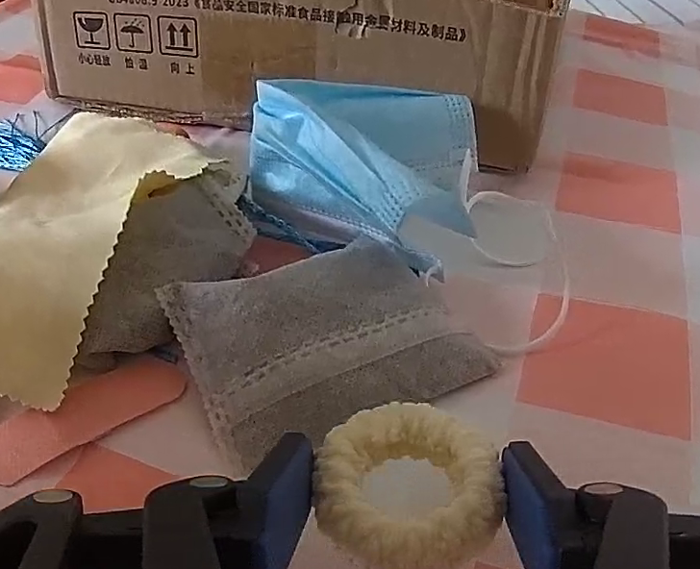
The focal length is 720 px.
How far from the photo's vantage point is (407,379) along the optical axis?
20.1 cm

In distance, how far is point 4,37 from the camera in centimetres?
41.5

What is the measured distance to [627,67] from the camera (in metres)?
0.414

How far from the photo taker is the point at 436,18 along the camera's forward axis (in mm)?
264

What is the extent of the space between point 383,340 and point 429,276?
0.150ft

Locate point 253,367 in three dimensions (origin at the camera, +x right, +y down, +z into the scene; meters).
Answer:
(-0.027, 0.023, 0.195)

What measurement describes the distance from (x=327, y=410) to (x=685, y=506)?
10.2 cm

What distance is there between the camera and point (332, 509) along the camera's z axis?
13.3cm

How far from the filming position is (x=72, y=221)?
0.726 feet

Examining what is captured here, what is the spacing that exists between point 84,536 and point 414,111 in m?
0.208

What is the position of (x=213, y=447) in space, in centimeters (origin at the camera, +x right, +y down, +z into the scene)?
(-3.8, 4.4, 19.1)

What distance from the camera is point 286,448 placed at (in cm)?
13.2

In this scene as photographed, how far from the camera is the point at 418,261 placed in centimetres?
23.5

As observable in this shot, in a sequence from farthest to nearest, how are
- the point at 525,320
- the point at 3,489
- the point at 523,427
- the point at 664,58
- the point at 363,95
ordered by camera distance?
the point at 664,58
the point at 363,95
the point at 525,320
the point at 523,427
the point at 3,489

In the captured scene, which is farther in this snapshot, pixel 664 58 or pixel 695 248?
pixel 664 58

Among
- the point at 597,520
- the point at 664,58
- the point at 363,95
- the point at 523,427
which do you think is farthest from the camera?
the point at 664,58

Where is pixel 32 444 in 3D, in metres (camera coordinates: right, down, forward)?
(-0.090, 0.044, 0.184)

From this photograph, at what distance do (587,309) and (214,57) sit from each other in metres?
0.189

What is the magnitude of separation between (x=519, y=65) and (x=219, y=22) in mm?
127

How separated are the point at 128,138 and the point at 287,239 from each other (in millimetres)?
79

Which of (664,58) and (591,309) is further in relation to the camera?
(664,58)

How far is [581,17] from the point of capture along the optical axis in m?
0.478

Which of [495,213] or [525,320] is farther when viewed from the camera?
[495,213]
